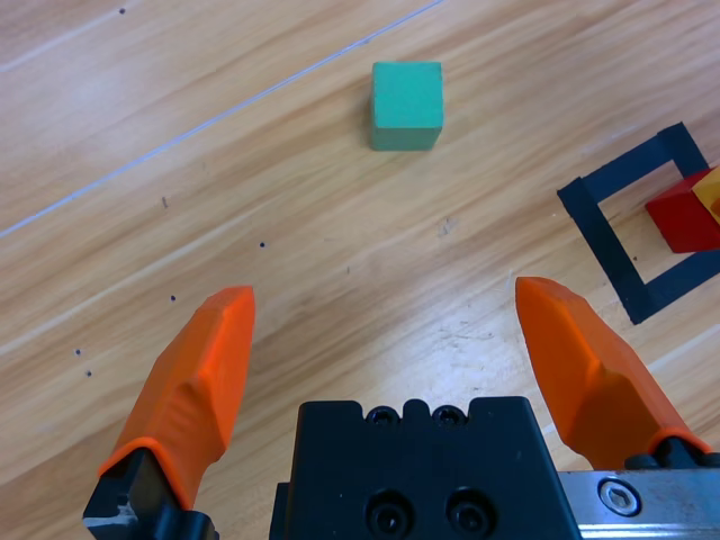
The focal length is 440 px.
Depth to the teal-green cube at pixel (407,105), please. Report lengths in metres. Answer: approx. 0.256 metres
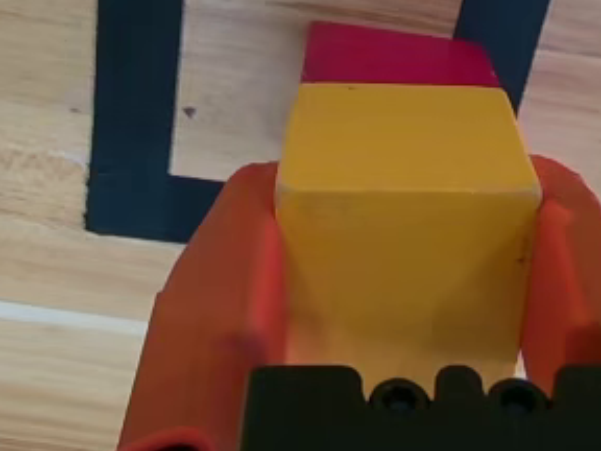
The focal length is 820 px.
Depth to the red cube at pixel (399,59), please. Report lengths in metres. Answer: approx. 0.173 metres
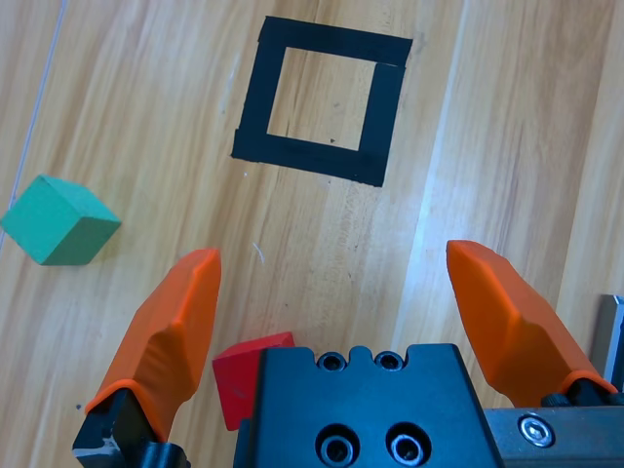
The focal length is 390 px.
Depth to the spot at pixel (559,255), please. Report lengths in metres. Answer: approx. 0.234 metres
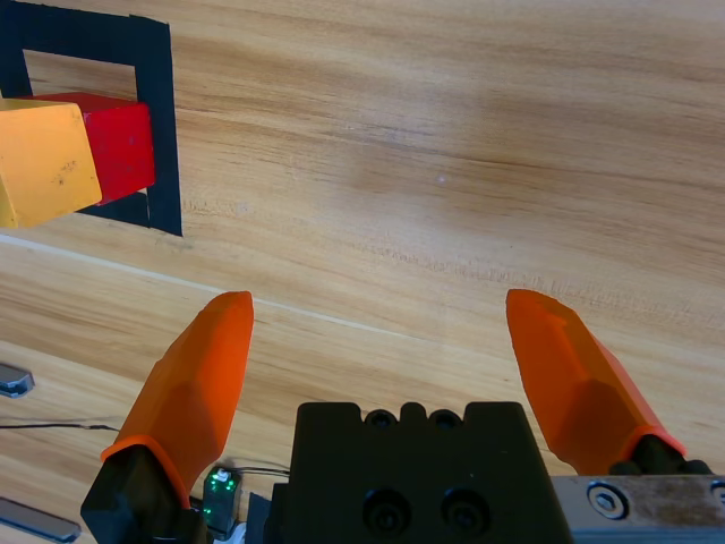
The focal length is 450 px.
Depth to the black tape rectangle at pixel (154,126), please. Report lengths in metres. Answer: approx. 0.217 metres
